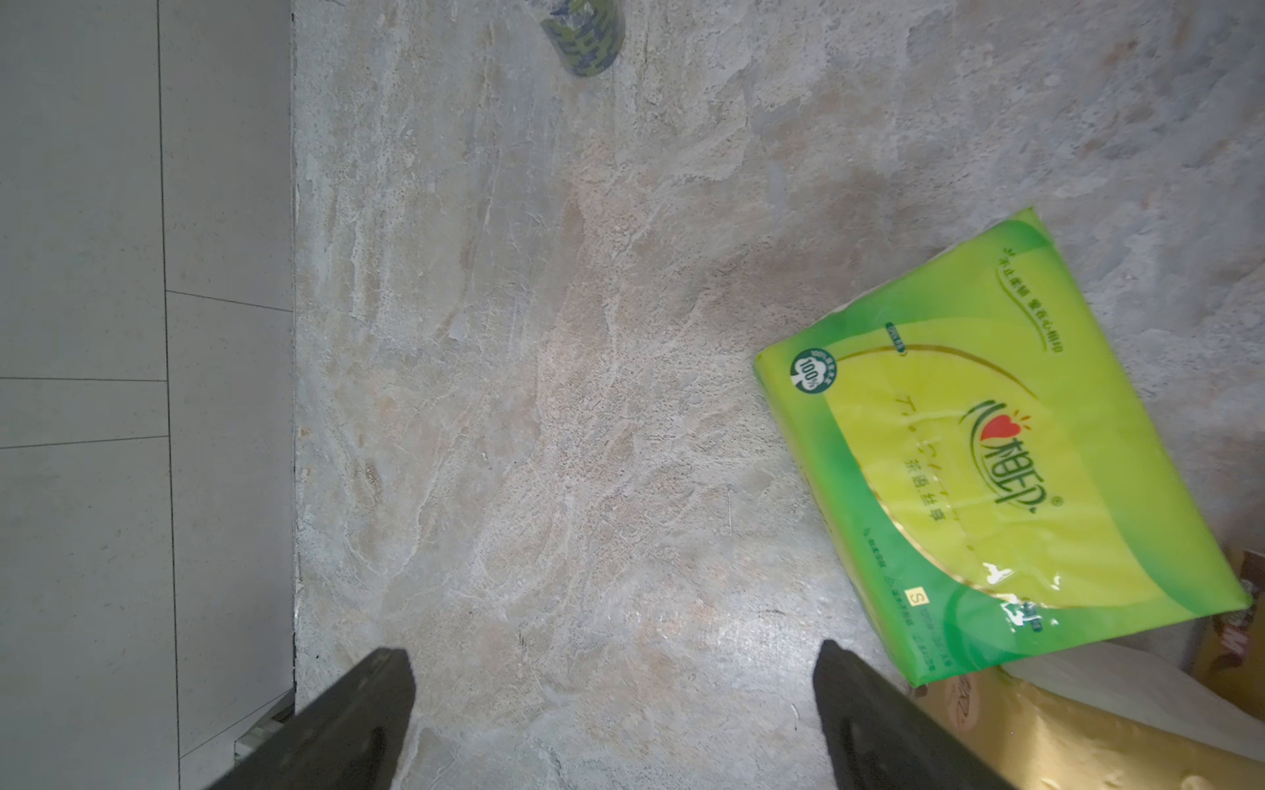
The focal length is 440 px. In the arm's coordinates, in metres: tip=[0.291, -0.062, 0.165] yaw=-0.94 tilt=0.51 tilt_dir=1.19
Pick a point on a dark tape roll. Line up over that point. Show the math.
Dark tape roll: pixel (581, 33)
Where the gripper would land: (696, 496)
Gap right in the image ≈ -0.053 m
Gap up in the image ≈ 0.221 m
Image right, in the arm's axes = (cos(yaw), sin(yaw)) = (cos(-0.94), sin(-0.94)) = (0.590, -0.808)
Image up, in the arm's axes = (-sin(yaw), cos(yaw)) = (0.808, 0.590)
Move = gap right × image right + gap up × image up = -0.053 × (0.590, -0.808) + 0.221 × (0.808, 0.590) = (0.147, 0.173) m
Goal = tip + move = (0.291, -0.062) + (0.147, 0.173) = (0.438, 0.111) m
Length of the move = √(0.147² + 0.173²) = 0.227 m
Already lined up (within 0.02 m)? 0.227 ≥ 0.02, so no
